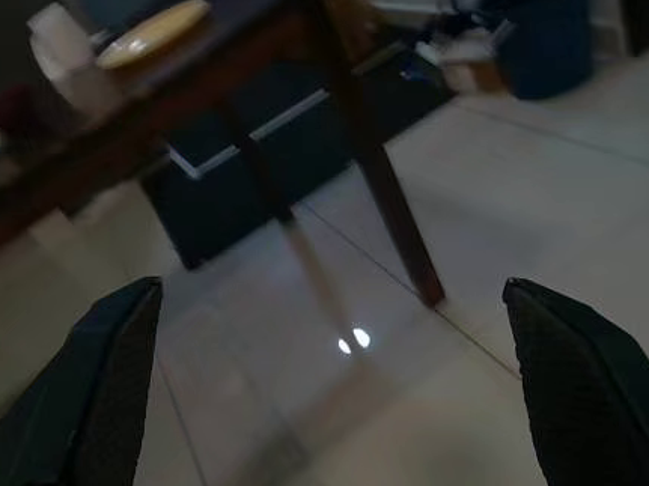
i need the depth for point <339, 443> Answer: 102.5 centimetres
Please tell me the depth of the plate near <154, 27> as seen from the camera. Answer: 98.9 centimetres
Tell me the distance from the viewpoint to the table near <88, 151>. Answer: 73.9 centimetres
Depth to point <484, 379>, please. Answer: 102.0 centimetres
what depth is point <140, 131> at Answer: 76.9 centimetres
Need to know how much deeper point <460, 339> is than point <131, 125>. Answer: 33.8 centimetres
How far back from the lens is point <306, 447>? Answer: 104.4 centimetres
